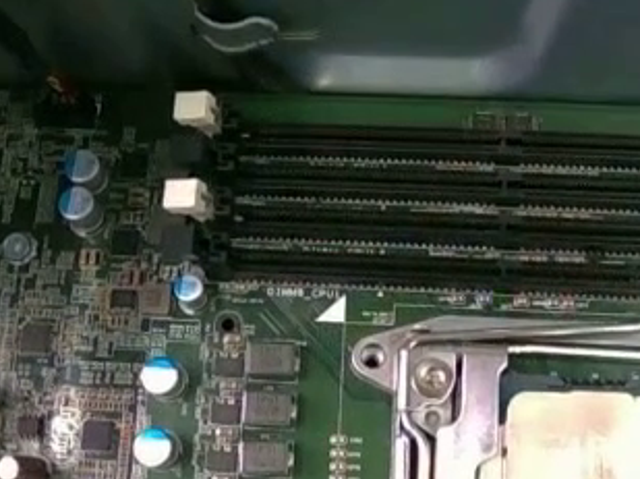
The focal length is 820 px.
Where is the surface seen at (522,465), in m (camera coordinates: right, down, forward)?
(0.041, 0.046, 0.164)

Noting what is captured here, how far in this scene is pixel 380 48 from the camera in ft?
0.626

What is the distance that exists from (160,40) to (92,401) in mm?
81

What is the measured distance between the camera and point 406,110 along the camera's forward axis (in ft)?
0.647

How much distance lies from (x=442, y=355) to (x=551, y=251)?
0.036 metres

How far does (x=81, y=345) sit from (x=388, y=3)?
0.099 meters

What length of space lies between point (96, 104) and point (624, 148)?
0.408ft

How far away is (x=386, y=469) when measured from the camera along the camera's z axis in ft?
0.561

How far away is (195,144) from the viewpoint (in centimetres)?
17.8

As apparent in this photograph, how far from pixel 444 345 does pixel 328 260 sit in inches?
1.25

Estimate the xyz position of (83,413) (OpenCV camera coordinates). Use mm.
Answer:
(-52, 38, 177)

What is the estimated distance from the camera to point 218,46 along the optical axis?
186 mm

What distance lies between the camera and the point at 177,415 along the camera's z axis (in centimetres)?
17.6

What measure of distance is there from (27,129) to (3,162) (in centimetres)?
1.0

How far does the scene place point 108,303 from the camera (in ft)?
0.608

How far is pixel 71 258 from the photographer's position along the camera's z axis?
0.189 m

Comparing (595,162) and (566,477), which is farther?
(595,162)

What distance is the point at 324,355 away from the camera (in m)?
0.180

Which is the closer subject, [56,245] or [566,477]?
[566,477]

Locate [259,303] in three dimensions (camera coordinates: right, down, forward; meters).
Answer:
(-0.014, 0.015, 0.184)

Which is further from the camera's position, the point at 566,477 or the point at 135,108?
the point at 135,108
